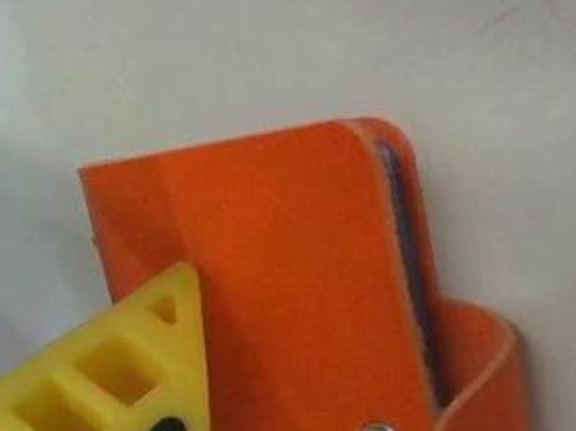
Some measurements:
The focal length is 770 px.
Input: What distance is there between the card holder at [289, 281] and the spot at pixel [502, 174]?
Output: My estimate is 3.7 cm.
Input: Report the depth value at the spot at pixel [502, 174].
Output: 11.0 cm, roughly.
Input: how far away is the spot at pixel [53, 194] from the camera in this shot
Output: Somewhere near 17.8 cm.
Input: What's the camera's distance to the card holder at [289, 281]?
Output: Approximately 12.2 cm.
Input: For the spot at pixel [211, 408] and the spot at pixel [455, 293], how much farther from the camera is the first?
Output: by 2.4 cm
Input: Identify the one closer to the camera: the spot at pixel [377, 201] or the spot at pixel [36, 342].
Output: The spot at pixel [377, 201] is nearer the lens.
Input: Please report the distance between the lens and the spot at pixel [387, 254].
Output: The spot at pixel [387, 254] sits about 10.8 cm away.
